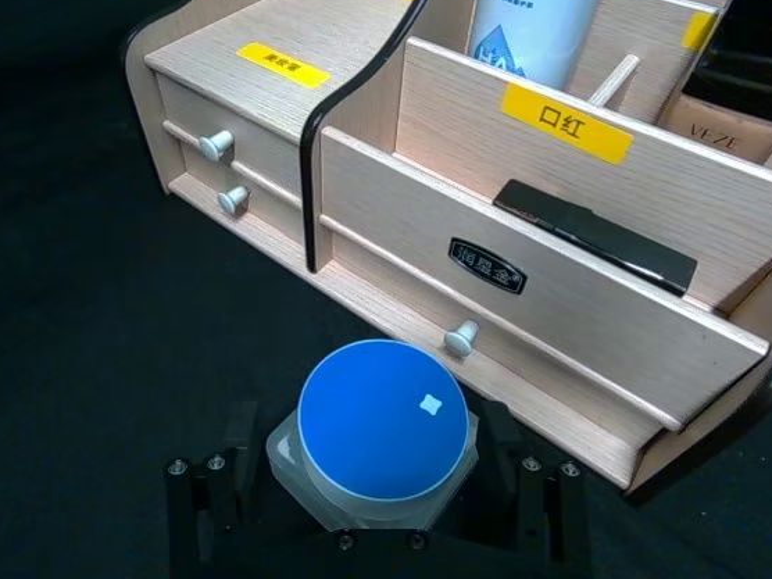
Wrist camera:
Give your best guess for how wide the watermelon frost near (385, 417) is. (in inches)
I'd say 2.2 in.

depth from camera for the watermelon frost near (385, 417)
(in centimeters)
Roughly 16.9 cm from the viewpoint.

